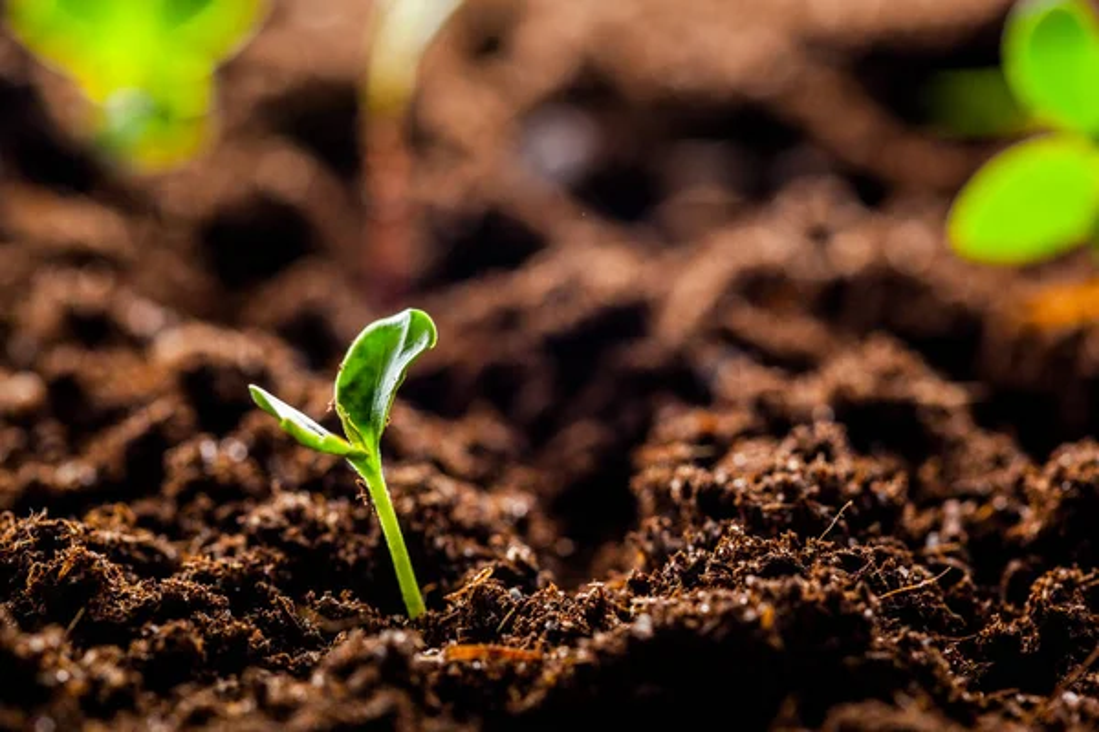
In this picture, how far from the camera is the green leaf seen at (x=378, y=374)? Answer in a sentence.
I'd estimate 19.9 centimeters.
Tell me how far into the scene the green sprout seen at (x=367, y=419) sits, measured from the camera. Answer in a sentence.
Its depth is about 20.0 centimeters.
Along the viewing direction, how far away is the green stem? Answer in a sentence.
It's roughly 20.3 centimeters from the lens.
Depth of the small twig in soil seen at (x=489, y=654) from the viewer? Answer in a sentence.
It's 19.5 centimeters away.
